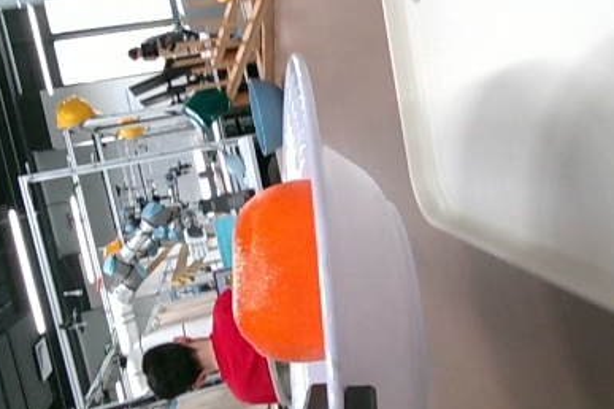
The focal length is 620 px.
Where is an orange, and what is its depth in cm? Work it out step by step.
Location: (278, 313)
Edge pixels: (267, 189), (281, 360)
Size in pixels = √((281 - 267)² + (360 - 189)²) = 172 px
True size ≈ 6.5 cm
Distance from the camera = focal length × true size / size in pixels = 620 × 6.5 / 172 = 23.4 cm
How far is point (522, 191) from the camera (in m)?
0.322
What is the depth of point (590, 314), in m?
0.292
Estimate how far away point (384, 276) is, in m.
0.182
